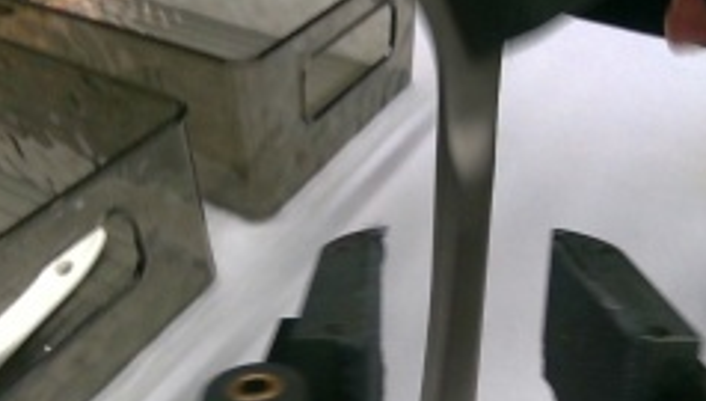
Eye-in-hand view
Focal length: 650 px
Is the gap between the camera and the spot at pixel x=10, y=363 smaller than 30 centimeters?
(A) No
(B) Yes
B
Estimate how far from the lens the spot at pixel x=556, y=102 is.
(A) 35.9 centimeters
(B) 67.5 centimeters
A
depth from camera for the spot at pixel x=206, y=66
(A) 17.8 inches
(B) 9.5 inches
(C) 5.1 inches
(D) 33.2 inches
B
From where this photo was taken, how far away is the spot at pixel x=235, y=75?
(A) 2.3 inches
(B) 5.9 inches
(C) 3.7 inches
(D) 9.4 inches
D
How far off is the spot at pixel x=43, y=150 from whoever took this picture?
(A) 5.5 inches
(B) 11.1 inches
B
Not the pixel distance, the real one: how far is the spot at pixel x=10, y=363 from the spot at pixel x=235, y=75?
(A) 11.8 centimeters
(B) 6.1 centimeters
A
